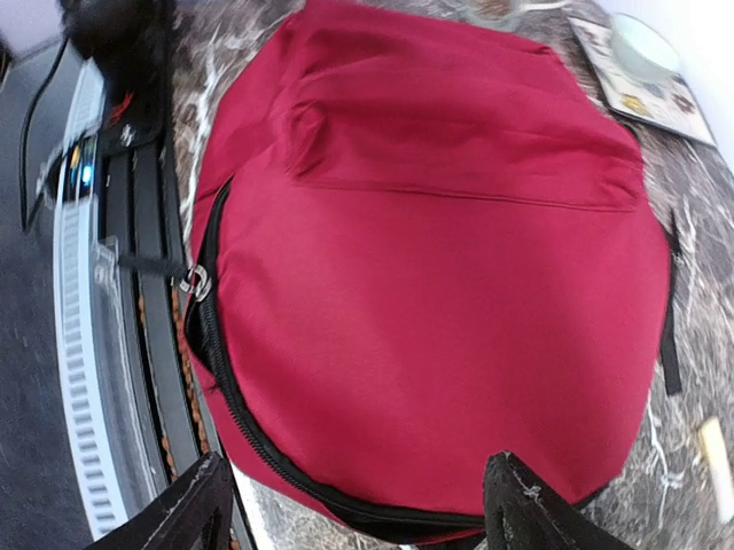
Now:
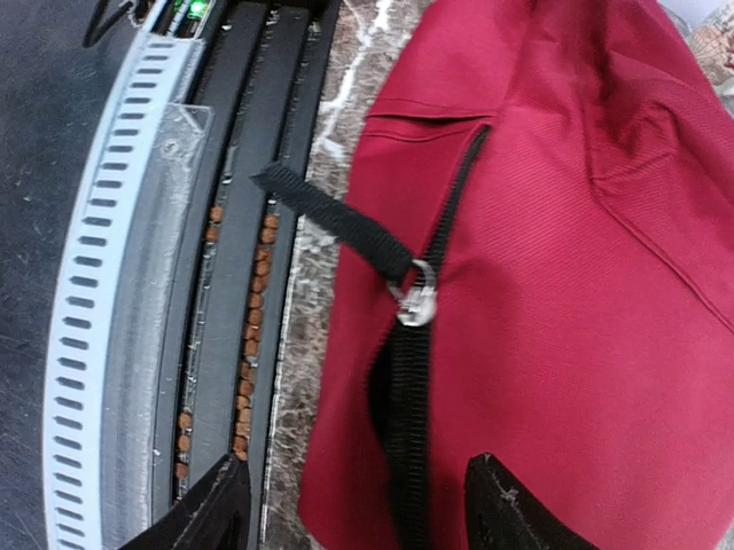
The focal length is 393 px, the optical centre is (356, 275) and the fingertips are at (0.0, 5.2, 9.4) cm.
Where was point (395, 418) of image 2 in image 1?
[209, 357]
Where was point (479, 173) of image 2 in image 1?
[227, 207]
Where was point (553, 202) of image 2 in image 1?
[269, 200]
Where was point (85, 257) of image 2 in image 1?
[72, 362]
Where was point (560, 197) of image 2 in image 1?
[272, 195]
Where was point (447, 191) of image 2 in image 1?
[206, 226]
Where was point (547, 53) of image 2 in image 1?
[275, 100]
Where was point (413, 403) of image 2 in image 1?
[213, 342]
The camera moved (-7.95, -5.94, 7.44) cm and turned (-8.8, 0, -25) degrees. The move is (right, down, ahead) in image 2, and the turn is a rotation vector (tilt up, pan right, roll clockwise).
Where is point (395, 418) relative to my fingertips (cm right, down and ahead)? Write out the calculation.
Same point in image 1: (209, 357)
Lens distortion: small
Corrected for the turn = (209, 357) rotated by (8.8, 0, 25) degrees = (202, 229)
Disparity in x = 202 − 395 = -193 px
Pixels from centre = 202 − 356 = -154 px
Depth = (focal length × move right − pixels from centre × move ahead) / disparity = (393 × (-7.95) − (-154) × 7.44) / (-193) = (-3124.35 − (-1145.76)) / (-193) = -1978.59 / (-193) = 10.3 cm
Right of the camera ≈ 1.0 cm
Down from the camera ≈ 3.9 cm
From the fingertips = (right, down, depth) − fingertips = (1.0, 3.9, 10.3) − (0.0, 5.2, 9.4) = (1.0, -1.3, 0.9) cm
Between the fingers? maybe
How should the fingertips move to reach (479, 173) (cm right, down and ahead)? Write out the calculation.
Same point in image 1: (227, 207)
Lens distortion: small
Corrected for the turn = (227, 207) rotated by (8.8, 0, 25) degrees = (277, 93)
Disparity in x = 277 − 479 = -202 px
Pixels from centre = 277 − 356 = -79 px
Depth = (focal length × move right − pixels from centre × move ahead) / disparity = (393 × (-7.95) − (-79) × 7.44) / (-202) = (-3124.35 − (-587.76)) / (-202) = -2536.59 / (-202) = 12.6 cm
Right of the camera ≈ 4.2 cm
Down from the camera ≈ -3.4 cm
From the fingertips = (right, down, depth) − fingertips = (4.2, -3.4, 12.6) − (0.0, 5.2, 9.4) = (4.2, -8.6, 3.2) cm
Between the fingers? no
